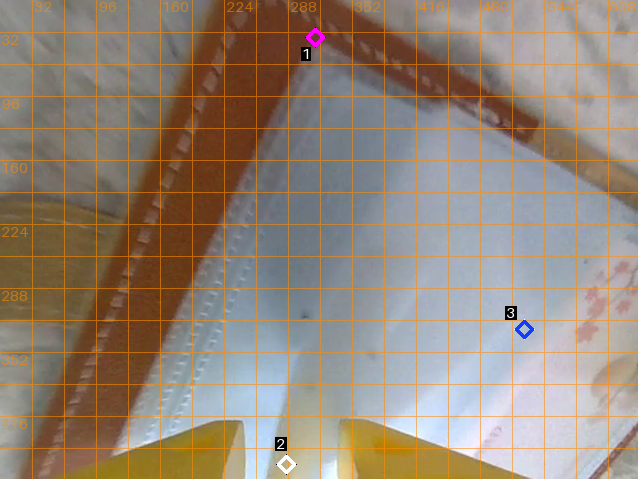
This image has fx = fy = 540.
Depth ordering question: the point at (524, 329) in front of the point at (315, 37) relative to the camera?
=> no
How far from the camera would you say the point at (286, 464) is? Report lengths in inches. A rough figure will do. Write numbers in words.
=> five inches
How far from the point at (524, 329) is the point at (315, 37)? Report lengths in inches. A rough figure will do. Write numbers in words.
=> three inches
